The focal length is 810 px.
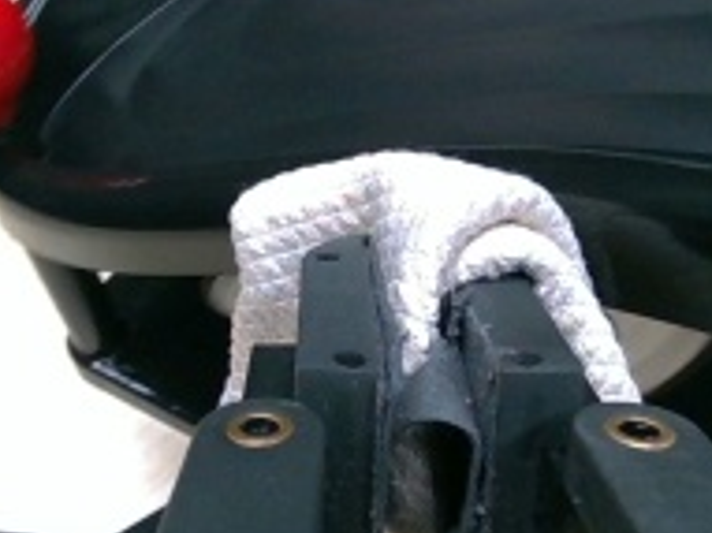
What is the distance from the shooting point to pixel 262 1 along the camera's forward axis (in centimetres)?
20.8

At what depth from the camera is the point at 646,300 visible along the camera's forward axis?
131mm

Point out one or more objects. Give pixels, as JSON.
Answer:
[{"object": "white cloth", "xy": [389, 218]}]

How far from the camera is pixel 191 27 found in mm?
209

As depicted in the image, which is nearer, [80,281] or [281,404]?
[281,404]

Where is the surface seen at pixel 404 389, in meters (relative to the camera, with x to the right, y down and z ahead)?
(0.005, 0.014, 0.090)

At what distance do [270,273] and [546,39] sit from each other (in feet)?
0.275

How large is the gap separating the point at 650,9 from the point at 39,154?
13.6 centimetres

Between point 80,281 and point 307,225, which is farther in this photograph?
point 80,281

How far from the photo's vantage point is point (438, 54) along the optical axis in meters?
0.173

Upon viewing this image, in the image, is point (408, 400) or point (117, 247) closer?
point (408, 400)

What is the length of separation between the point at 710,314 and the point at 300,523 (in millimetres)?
91

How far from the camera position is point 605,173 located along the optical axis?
0.419 ft

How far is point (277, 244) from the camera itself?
11.9cm

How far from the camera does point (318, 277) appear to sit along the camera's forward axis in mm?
96

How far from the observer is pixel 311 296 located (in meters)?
0.092

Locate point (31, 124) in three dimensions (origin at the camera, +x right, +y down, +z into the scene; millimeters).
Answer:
(-76, -33, 187)

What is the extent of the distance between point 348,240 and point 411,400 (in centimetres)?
3.1
